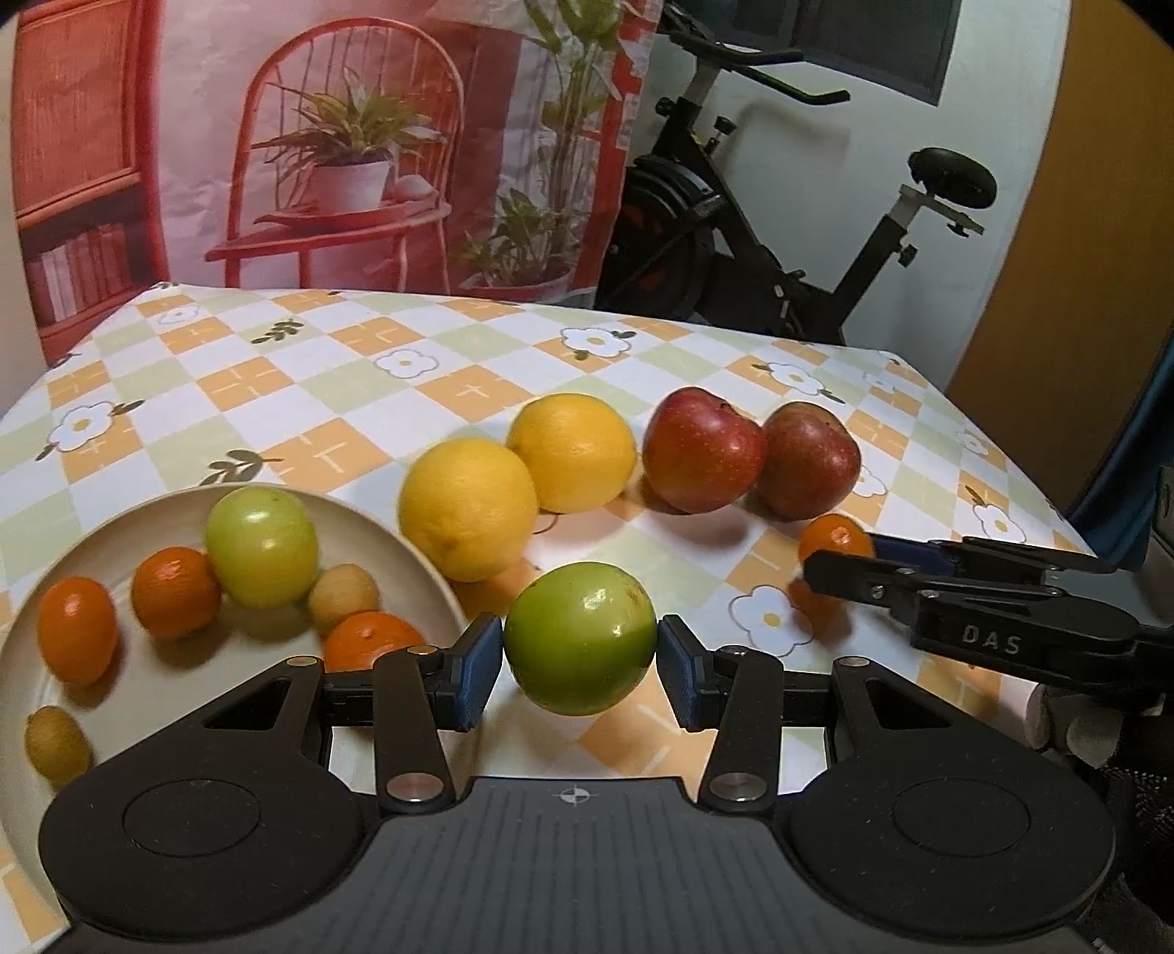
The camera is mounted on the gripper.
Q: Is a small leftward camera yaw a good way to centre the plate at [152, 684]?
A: yes
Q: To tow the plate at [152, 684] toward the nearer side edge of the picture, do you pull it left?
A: yes
